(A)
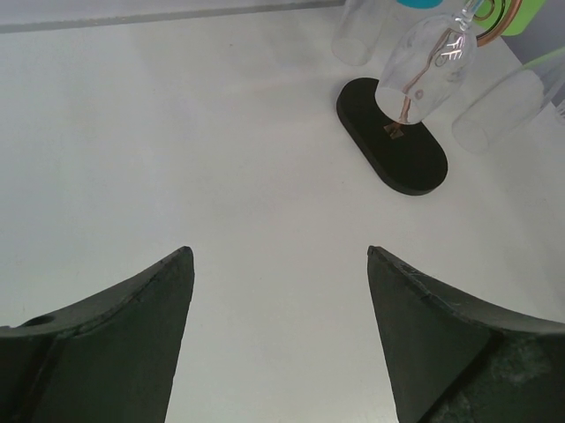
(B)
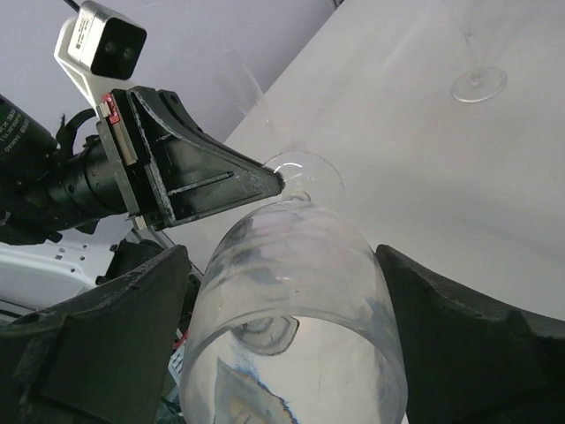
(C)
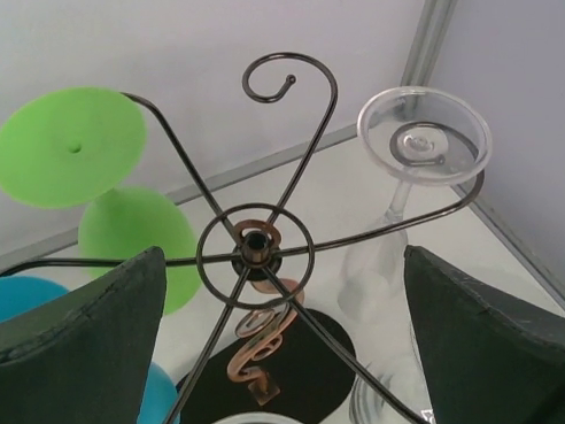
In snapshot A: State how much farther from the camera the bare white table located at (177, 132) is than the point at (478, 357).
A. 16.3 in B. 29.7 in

A

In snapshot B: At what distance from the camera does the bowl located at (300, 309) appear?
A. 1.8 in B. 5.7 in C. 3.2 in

C

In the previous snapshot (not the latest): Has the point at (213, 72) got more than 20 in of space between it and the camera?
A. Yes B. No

A

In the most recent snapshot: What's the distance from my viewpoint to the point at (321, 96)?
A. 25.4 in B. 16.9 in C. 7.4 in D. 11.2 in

A

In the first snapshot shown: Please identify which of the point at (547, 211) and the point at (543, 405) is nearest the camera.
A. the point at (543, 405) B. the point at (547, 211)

A

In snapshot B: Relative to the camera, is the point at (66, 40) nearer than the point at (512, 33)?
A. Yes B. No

A

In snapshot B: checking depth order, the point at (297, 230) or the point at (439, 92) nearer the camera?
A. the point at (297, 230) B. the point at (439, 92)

A

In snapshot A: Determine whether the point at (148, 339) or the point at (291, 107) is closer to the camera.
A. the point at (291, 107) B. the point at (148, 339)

B

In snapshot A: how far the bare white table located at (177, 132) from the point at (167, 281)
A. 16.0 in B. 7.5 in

A

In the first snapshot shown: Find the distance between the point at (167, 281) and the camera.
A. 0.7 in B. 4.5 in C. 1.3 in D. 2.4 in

B

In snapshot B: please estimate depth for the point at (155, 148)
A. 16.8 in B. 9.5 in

B

